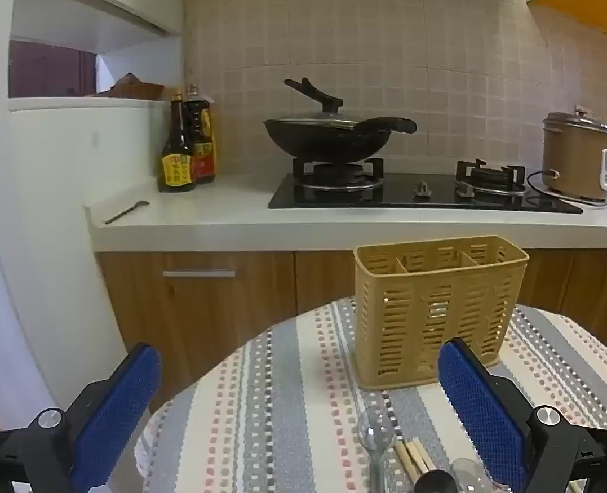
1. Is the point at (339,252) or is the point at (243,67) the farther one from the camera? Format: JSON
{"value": "point at (243,67)"}
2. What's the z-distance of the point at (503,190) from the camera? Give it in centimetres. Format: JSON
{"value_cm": 76}
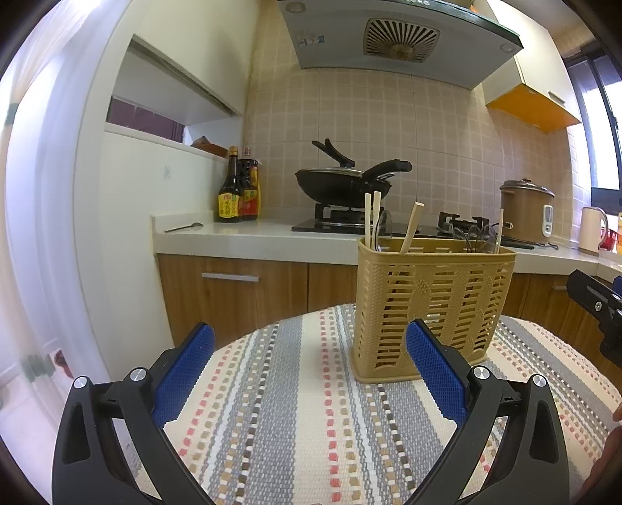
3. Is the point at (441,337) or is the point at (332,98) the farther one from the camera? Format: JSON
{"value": "point at (332,98)"}
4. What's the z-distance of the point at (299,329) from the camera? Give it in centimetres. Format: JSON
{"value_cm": 34}
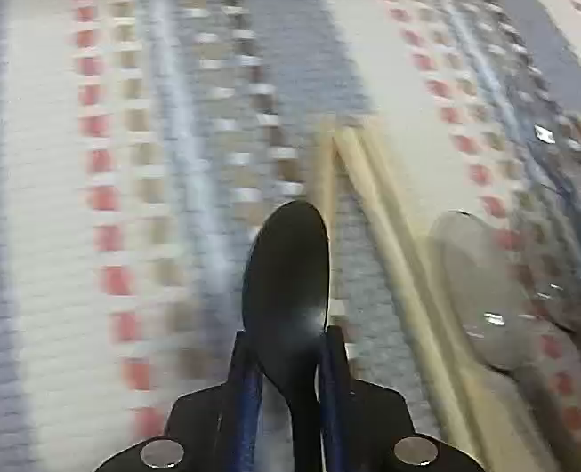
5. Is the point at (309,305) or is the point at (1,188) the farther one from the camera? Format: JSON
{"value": "point at (1,188)"}
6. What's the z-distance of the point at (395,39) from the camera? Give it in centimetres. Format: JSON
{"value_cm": 20}
